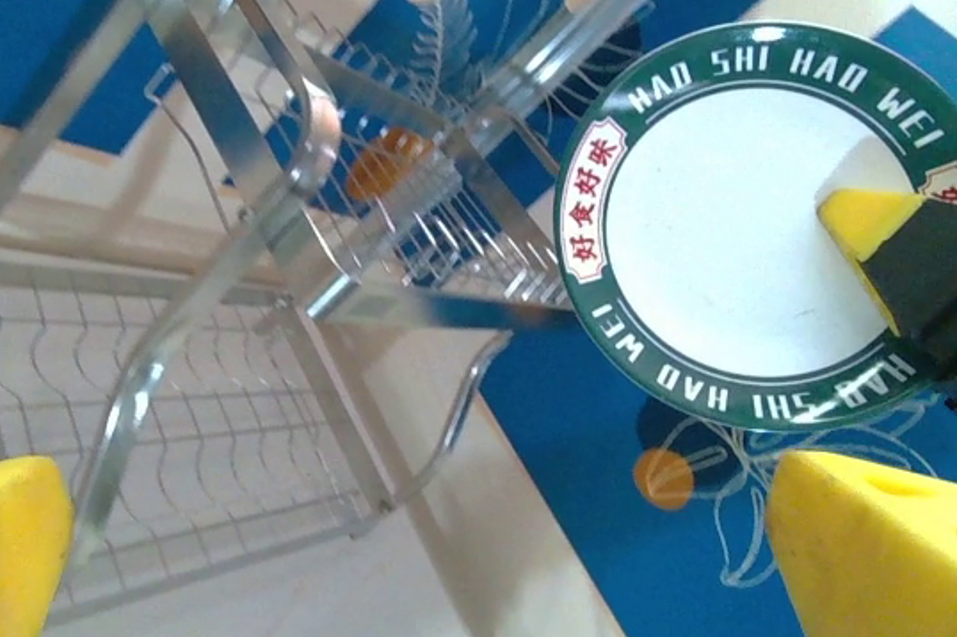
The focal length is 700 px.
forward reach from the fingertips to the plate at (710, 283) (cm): 20.5
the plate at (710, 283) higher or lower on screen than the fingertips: higher
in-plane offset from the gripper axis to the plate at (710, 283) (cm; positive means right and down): [13.5, 8.6]
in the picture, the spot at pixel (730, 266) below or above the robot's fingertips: above
